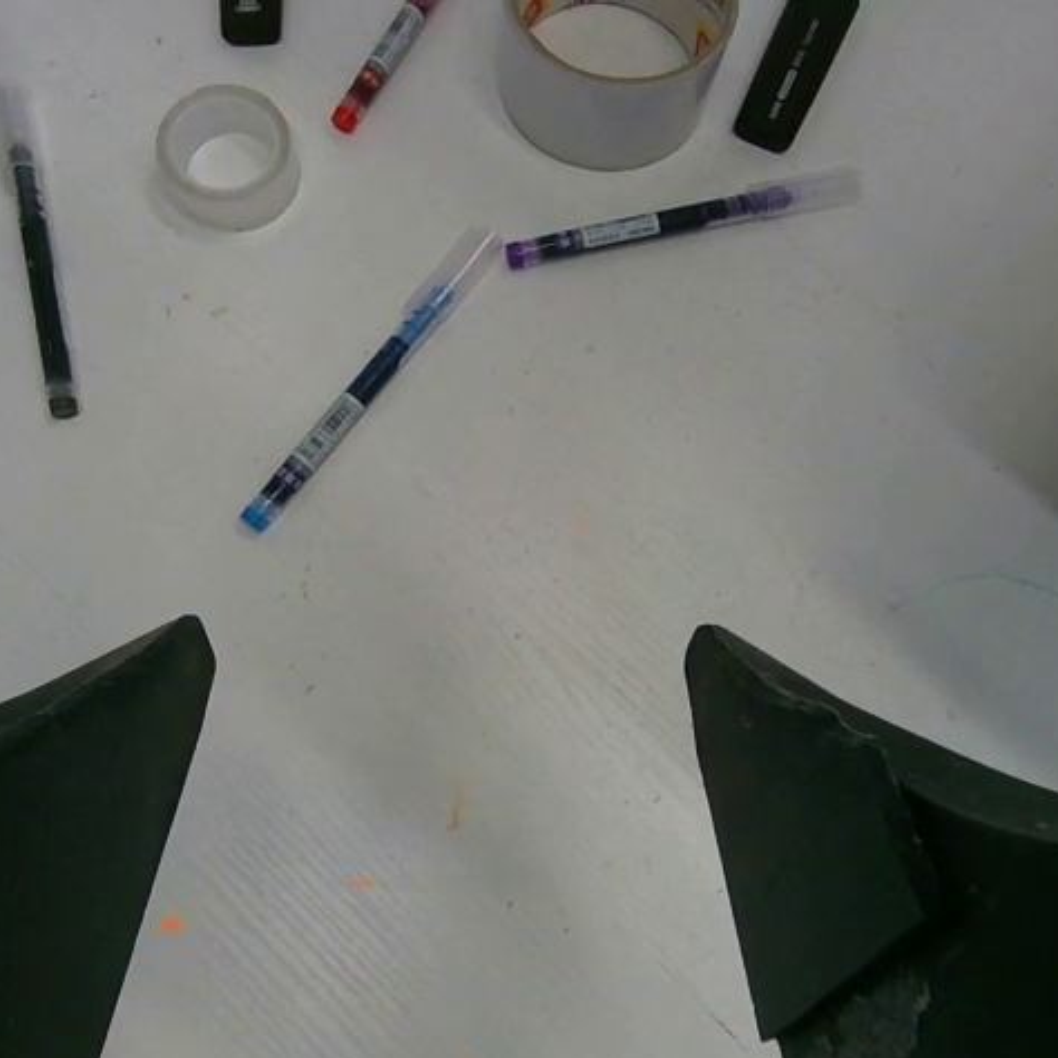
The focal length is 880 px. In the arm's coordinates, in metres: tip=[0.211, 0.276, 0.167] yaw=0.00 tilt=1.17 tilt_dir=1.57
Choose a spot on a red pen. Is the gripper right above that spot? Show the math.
Red pen: pixel (385, 61)
Going straight down, the gripper lands at: (459, 723)
Gap right in the picture ≈ -0.033 m
Gap up in the picture ≈ 0.254 m
Picture right, in the arm's axes = (cos(yaw), sin(yaw)) = (cos(0.00), sin(0.00)) = (1.000, 0.000)
Picture up, in the arm's axes = (-sin(yaw), cos(yaw)) = (0.000, 1.000)
Move = gap right × picture right + gap up × picture up = -0.033 × (1.000, 0.000) + 0.254 × (0.000, 1.000) = (-0.033, 0.254) m
New position = tip + move = (0.211, 0.276) + (-0.033, 0.254) = (0.178, 0.530) m
Distance to move = √((-0.033)² + 0.254²) = 0.256 m
Lined up (within 0.02 m)? 0.256 ≥ 0.02, so no
